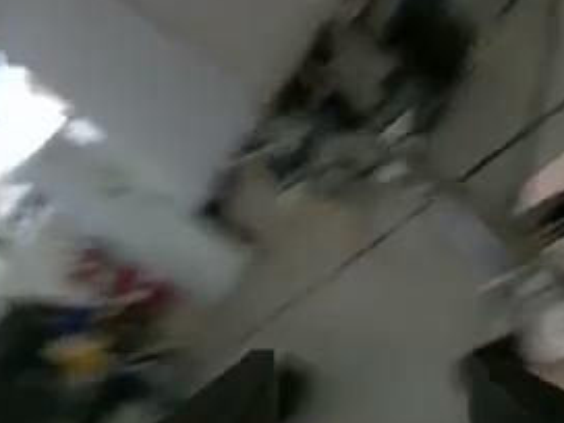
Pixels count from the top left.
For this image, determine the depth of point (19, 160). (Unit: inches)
198.5 in.
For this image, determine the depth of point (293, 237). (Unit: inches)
221.9 in.
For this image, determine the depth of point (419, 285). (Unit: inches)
123.4 in.
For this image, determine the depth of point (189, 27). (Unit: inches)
16.4 in.
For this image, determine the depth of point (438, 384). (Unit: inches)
96.5 in.
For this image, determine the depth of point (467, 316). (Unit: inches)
101.8 in.
